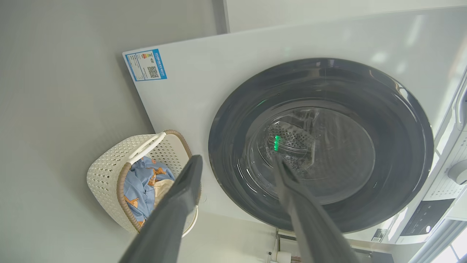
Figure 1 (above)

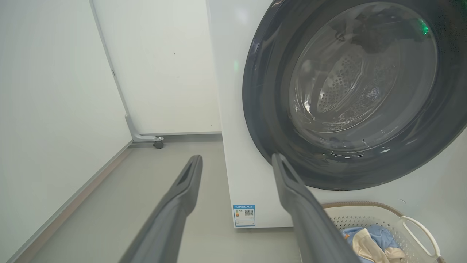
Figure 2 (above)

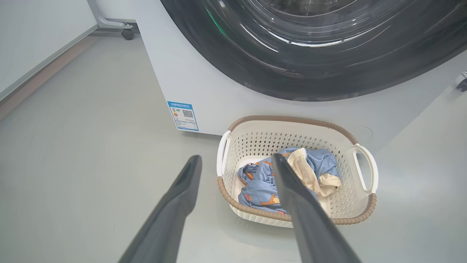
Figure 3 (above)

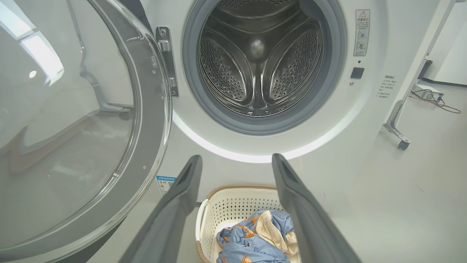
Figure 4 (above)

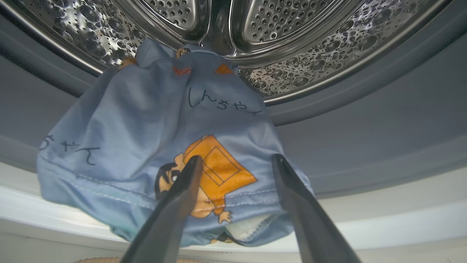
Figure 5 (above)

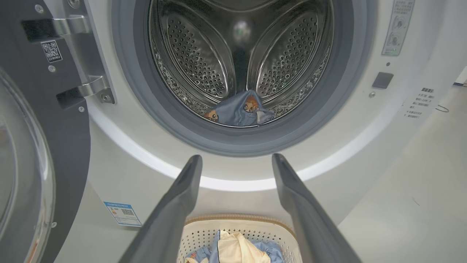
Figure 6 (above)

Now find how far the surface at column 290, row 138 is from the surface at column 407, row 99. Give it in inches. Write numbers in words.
Seven inches
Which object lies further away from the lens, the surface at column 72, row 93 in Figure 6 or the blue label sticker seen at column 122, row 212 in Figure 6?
The blue label sticker seen at column 122, row 212 in Figure 6
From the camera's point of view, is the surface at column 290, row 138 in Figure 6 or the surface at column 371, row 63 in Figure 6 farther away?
The surface at column 290, row 138 in Figure 6
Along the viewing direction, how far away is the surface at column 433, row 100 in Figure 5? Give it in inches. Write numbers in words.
Five inches
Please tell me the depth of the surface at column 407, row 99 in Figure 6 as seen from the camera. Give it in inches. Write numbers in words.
Nine inches
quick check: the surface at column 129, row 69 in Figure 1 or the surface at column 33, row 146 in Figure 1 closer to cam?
The surface at column 33, row 146 in Figure 1
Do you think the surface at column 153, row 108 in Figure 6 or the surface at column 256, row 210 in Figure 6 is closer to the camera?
The surface at column 153, row 108 in Figure 6
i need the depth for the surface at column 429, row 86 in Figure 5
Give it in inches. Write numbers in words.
Five inches
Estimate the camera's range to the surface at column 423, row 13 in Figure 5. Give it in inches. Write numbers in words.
Six inches
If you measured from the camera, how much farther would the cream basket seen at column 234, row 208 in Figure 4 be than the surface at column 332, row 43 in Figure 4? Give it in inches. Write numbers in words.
Seven inches
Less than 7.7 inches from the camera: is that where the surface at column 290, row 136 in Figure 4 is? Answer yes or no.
No
